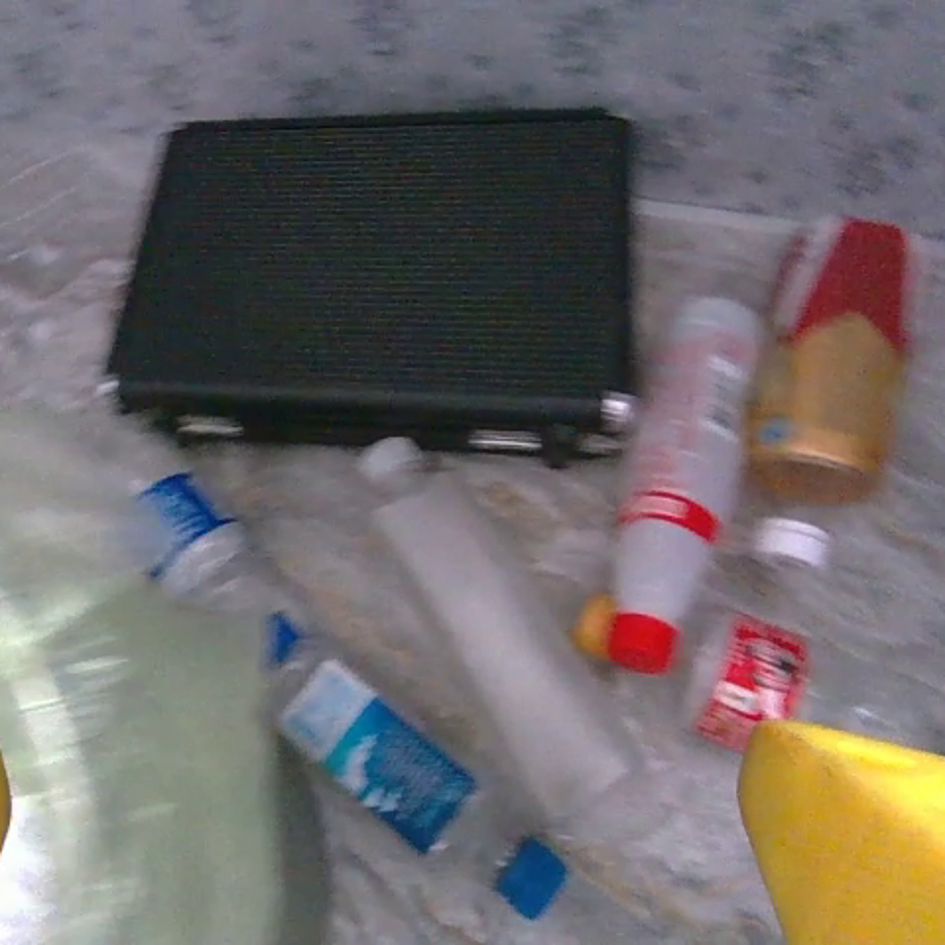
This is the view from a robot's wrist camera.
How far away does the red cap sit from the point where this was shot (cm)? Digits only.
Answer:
33.4
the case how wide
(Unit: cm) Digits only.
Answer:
28.9
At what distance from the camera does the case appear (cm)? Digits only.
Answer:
43.9
